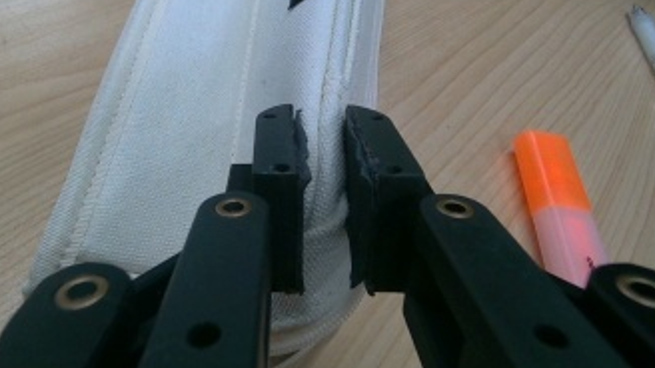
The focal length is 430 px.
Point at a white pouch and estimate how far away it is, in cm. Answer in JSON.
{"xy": [292, 45], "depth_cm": 14.7}
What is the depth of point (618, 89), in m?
0.258
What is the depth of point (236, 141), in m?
0.165
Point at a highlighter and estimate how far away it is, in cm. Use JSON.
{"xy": [558, 199], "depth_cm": 18.0}
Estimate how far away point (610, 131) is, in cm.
23.5
